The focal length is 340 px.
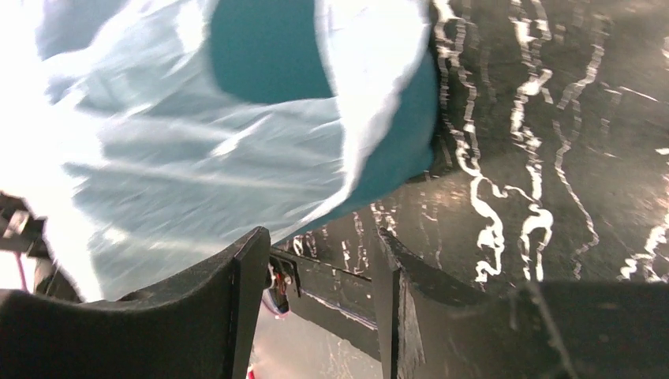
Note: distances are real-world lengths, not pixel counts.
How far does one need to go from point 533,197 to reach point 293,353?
24.28 inches

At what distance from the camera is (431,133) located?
29.7cm

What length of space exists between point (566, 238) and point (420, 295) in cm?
23.3

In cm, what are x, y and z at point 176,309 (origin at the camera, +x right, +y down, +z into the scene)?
(-2.9, 2.1, 6.3)

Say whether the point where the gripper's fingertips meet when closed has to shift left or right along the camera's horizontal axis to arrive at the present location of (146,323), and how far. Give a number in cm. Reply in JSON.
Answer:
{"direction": "left", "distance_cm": 2.0}

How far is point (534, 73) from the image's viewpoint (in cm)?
24.0

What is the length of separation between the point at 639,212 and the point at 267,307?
27.76 inches

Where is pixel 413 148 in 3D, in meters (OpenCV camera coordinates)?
(0.066, -0.037, 0.287)

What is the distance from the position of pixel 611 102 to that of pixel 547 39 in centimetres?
5.8

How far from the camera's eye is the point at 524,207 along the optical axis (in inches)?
10.55

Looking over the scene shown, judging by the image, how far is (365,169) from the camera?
258 mm

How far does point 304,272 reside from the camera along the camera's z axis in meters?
0.594

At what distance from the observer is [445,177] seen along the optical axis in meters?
0.320

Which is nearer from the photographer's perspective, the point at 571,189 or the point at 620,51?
the point at 620,51

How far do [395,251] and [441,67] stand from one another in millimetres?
238

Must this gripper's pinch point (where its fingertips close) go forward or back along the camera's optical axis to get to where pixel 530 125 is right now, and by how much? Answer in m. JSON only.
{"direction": "forward", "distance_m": 0.101}

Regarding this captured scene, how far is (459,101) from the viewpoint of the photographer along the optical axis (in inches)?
11.46

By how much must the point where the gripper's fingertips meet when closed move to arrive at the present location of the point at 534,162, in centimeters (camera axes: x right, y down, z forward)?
(15.7, -4.1, 10.5)

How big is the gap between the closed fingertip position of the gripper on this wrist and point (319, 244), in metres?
0.388

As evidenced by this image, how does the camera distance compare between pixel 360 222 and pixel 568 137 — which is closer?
pixel 568 137

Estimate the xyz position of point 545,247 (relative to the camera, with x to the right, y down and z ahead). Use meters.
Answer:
(0.163, 0.042, 0.262)

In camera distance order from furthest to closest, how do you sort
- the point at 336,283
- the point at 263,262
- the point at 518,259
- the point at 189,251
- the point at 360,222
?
the point at 336,283 > the point at 360,222 > the point at 518,259 > the point at 189,251 > the point at 263,262

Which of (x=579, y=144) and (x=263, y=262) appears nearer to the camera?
(x=263, y=262)

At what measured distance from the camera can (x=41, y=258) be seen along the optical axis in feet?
1.340

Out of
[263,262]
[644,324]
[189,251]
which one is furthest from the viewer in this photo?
[189,251]

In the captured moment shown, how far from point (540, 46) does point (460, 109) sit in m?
0.074

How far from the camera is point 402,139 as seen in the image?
26.8 centimetres
